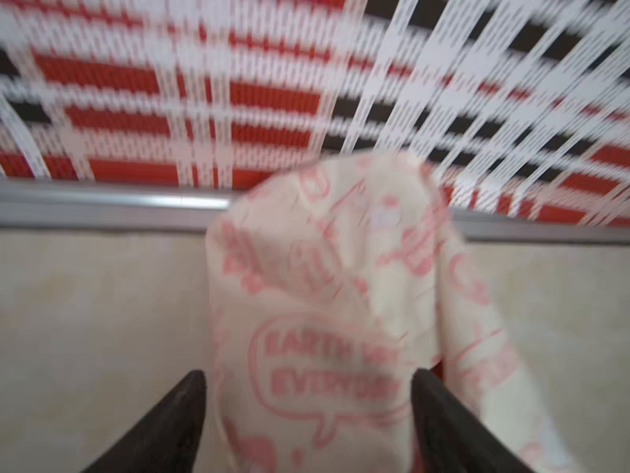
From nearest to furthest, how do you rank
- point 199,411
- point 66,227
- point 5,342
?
point 199,411
point 5,342
point 66,227

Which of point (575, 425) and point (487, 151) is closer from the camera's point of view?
point (575, 425)

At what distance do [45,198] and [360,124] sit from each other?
0.848 ft

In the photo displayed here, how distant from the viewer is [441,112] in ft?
0.742

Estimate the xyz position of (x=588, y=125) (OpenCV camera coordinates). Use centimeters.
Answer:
(25.2, -9.6, 25.2)

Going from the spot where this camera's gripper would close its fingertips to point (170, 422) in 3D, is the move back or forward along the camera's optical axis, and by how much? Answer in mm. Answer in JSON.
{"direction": "back", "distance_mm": 24}

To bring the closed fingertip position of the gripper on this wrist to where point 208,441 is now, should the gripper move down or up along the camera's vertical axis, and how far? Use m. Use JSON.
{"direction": "down", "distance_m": 0.052}

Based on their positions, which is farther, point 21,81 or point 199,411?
point 21,81

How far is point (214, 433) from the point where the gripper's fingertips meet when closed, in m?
0.087

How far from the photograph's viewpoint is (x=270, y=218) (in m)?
0.201

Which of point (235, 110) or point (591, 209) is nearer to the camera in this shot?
point (235, 110)

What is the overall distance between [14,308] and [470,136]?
358 mm

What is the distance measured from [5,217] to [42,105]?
0.263 ft

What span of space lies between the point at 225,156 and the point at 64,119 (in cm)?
11.3

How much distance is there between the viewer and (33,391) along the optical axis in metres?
0.132

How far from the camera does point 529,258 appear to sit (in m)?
0.281

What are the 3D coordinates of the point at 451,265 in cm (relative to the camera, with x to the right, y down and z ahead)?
(9.2, 1.8, 18.3)

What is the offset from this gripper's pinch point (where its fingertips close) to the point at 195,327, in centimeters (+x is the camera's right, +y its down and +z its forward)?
(-7.3, 0.5, 7.1)

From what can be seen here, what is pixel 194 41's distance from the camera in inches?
6.24

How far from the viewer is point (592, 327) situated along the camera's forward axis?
0.248m

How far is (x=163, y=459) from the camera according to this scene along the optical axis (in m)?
0.069

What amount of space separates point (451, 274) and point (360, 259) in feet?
0.194

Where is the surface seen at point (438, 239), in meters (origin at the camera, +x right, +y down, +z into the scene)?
(0.089, 0.002, 0.195)

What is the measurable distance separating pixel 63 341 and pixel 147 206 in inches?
4.37

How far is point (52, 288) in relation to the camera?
15.9cm

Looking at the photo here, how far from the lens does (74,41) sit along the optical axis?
14.9 cm

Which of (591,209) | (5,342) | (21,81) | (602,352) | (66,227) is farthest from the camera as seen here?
(591,209)
